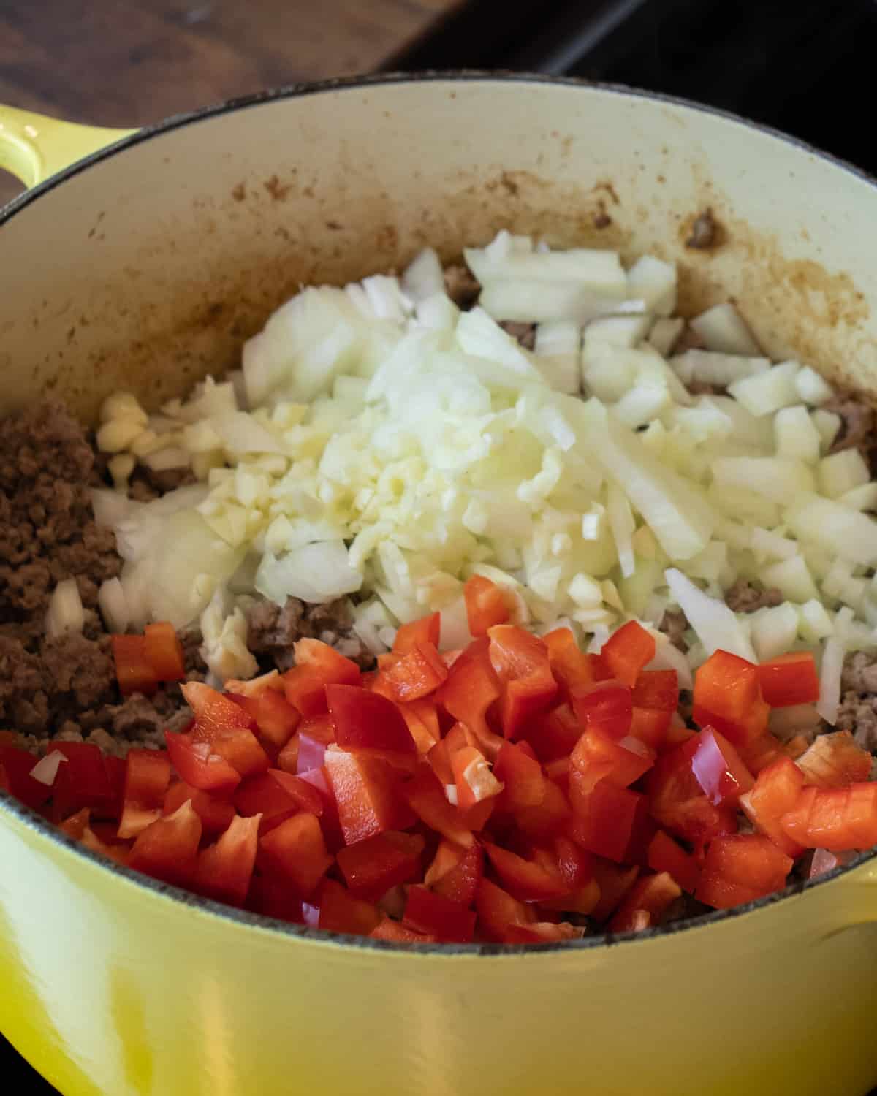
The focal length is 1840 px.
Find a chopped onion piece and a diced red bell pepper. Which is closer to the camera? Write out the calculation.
Chopped onion piece: pixel (710, 617), depth ~ 45.2 cm
Diced red bell pepper: pixel (471, 687), depth ~ 40.8 cm
Comparison: 40.8 < 45.2
Answer: diced red bell pepper
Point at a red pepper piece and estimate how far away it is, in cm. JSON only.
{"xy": [521, 675], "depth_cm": 41.0}
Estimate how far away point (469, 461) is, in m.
0.458
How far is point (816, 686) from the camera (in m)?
0.435
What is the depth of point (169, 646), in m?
0.449
